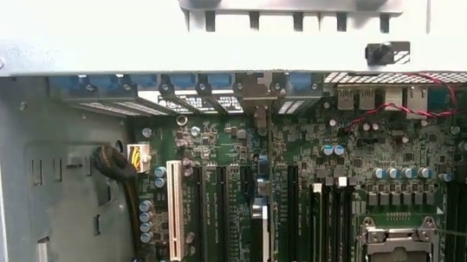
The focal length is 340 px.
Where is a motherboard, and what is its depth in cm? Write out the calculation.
Position in the image: (328, 191)
Edges: (140, 203), (448, 207)
Apparent size = sqrt((448 - 140)^2 + (207 - 203)^2) = 308 px
Actual size: about 27.3 cm
Depth = focal length * actual size / apparent size = 340 * 27.3 / 308 = 30.1 cm
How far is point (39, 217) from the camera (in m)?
0.179
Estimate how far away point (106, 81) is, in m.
0.175
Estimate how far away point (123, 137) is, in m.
0.285
